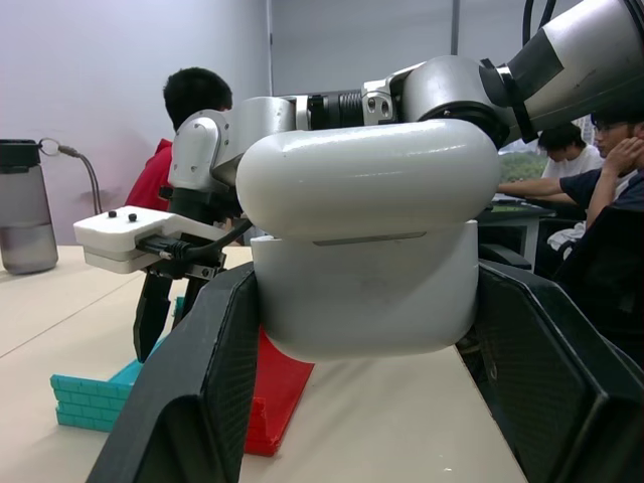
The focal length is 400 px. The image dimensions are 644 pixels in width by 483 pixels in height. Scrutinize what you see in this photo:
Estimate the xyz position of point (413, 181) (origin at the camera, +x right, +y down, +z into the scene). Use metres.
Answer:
(0.017, -0.012, 0.073)

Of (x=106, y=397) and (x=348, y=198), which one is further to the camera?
(x=106, y=397)

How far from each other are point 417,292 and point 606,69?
9.86 inches

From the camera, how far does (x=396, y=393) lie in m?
0.284

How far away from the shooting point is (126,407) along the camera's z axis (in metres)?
0.058

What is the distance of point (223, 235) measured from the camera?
0.282m

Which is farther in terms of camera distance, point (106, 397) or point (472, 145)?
point (106, 397)

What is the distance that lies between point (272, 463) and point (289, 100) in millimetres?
241

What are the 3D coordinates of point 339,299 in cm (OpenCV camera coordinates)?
(0.4, 1.2, 8.7)

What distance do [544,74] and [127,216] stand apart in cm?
28.2

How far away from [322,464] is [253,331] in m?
0.168

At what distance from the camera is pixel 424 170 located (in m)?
0.073

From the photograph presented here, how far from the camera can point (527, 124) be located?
0.275 metres

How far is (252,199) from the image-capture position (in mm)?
78

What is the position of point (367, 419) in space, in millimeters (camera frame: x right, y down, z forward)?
(31, 113, 256)

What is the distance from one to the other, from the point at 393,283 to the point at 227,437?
4.4cm

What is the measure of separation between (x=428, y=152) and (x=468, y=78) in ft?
0.749

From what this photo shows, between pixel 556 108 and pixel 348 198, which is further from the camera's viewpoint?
pixel 556 108

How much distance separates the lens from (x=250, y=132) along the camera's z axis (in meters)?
0.280

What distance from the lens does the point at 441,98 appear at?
259mm

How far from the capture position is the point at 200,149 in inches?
11.50
